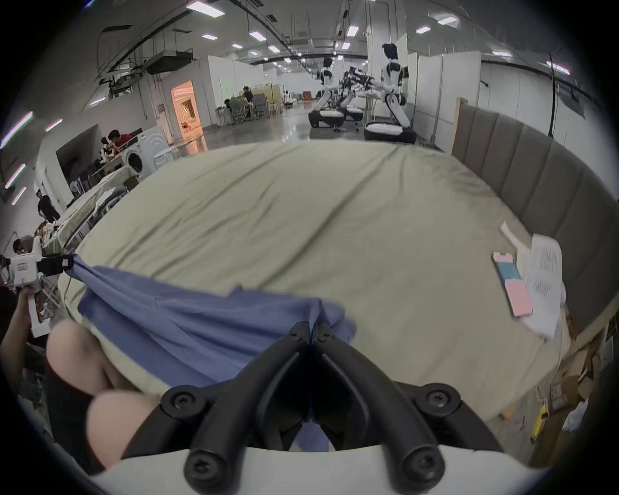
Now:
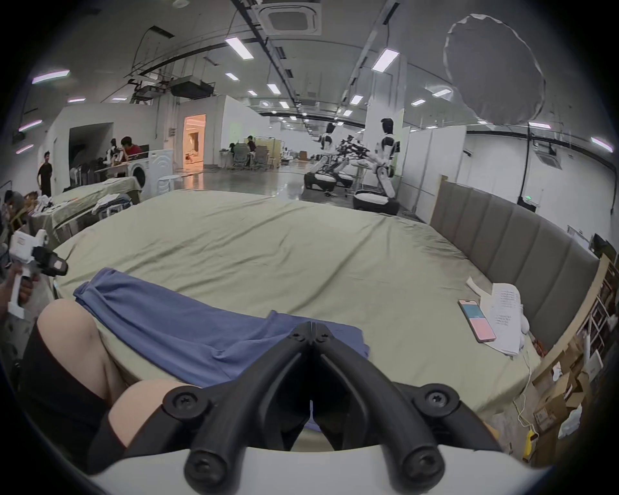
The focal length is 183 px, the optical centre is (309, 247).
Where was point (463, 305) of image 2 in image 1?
[497, 261]
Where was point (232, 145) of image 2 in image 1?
[227, 101]
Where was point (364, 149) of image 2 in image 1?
[367, 77]
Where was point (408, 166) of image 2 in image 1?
[421, 93]
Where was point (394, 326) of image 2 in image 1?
[403, 298]
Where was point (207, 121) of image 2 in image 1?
[195, 86]
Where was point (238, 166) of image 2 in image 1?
[238, 119]
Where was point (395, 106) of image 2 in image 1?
[397, 34]
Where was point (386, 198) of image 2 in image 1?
[400, 128]
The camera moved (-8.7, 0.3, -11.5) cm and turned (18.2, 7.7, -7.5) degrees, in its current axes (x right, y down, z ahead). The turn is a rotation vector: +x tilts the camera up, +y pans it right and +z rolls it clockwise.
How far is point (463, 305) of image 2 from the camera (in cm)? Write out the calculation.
Match in image 1: (497, 261)
Lens distortion: too large to triangulate
Estimated depth ≈ 40.5 cm
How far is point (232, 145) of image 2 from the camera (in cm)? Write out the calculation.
Match in image 1: (227, 101)
Lens distortion: too large to triangulate
Estimated depth ≈ 600.7 cm
